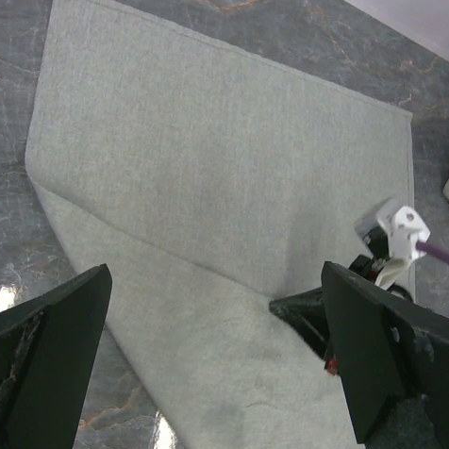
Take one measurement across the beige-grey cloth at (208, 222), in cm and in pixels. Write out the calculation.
Actual span ≈ 41.7 cm
Edge pixels: (169, 420), (243, 51)
Span in the image = √((243 - 169)² + (420 - 51)²) = 376 px
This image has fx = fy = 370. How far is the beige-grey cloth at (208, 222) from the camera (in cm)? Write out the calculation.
Distance = focal length × actual span / span in the image = 370 × 41.7 / 376 = 41.0 cm
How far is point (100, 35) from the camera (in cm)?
37.9
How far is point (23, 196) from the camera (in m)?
0.327
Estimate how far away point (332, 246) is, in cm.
45.9
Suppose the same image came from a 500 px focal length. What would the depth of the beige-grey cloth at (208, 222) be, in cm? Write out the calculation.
Distance = focal length × actual span / span in the image = 500 × 41.7 / 376 = 55.5 cm
